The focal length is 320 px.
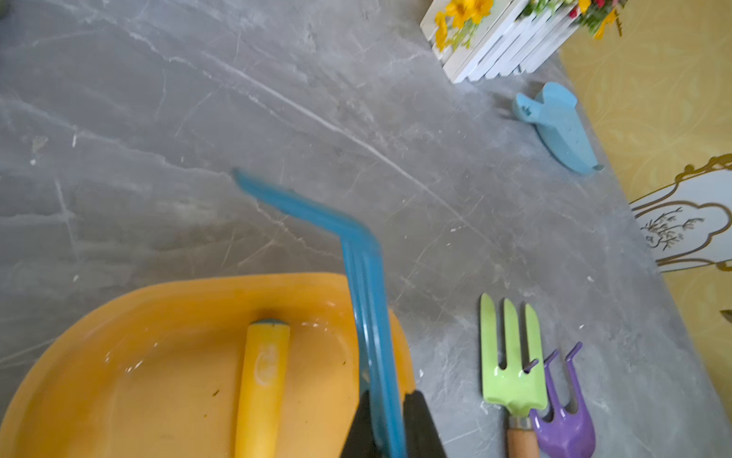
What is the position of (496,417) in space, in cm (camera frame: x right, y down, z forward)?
(11.3, 15.2, 26.4)

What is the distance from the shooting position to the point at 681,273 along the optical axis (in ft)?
1.589

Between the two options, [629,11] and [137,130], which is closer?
[137,130]

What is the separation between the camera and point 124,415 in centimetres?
17.5

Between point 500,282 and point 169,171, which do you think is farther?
point 500,282

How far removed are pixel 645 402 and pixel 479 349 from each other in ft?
0.809

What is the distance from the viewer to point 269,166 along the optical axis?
261 millimetres

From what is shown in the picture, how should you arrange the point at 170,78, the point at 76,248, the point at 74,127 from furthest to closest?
the point at 170,78 > the point at 74,127 > the point at 76,248

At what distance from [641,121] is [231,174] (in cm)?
65.1

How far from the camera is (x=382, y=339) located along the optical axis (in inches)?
3.14

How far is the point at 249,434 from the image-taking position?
17.8cm

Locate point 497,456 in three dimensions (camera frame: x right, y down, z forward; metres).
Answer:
(0.109, 0.176, 0.252)

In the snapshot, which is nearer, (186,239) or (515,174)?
(186,239)

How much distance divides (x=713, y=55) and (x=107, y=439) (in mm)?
774

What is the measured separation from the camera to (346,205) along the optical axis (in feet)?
0.907

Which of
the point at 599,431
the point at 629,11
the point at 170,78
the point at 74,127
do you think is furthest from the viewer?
the point at 629,11

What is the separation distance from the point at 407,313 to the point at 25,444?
213mm

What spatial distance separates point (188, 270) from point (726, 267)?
69.8cm

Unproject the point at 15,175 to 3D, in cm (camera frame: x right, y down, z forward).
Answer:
(-20.3, -2.9, 19.7)

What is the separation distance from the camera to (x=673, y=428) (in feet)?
1.139

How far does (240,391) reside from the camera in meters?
0.186

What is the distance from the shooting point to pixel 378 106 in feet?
1.094

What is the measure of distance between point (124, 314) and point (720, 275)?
0.714 meters
